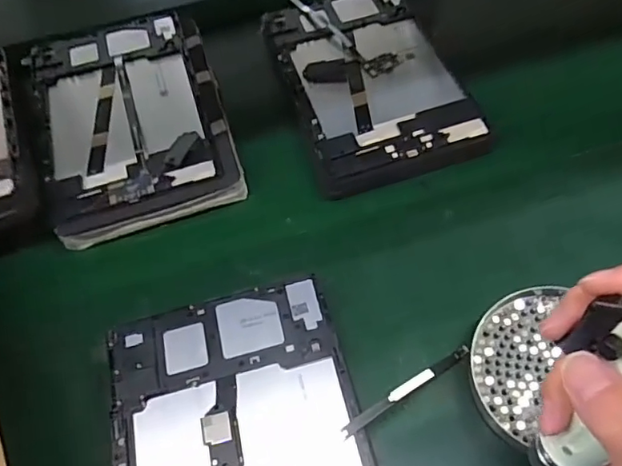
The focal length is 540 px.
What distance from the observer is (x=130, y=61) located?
56.7 centimetres

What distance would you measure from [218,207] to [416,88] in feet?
0.687

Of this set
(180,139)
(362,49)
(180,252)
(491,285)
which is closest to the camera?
(491,285)

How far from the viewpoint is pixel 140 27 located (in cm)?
59.8

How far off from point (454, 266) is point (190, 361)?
20.0cm

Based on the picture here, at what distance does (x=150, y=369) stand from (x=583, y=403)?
271 millimetres

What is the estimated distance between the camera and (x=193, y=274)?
40.8cm

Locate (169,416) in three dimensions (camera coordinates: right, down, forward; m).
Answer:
(-0.088, 0.115, 0.342)

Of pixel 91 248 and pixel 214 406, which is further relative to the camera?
pixel 91 248

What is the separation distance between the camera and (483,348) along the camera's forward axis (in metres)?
0.354

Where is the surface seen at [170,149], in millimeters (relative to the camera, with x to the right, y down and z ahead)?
(-120, -72, 481)

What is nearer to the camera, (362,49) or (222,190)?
(222,190)

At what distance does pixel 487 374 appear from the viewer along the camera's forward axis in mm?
344

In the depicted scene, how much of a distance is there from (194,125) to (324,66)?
137 mm

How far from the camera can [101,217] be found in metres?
0.460

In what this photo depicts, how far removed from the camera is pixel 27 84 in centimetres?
56.1

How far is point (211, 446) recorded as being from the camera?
1.071ft

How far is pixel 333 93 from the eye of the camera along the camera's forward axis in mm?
507

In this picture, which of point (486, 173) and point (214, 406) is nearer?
point (214, 406)

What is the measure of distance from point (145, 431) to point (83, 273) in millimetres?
155

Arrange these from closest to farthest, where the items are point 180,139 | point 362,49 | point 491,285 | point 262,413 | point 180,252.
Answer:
point 262,413 → point 491,285 → point 180,252 → point 180,139 → point 362,49

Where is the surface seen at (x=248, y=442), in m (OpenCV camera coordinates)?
(-0.038, 0.127, 0.327)

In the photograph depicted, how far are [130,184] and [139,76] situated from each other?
0.141m
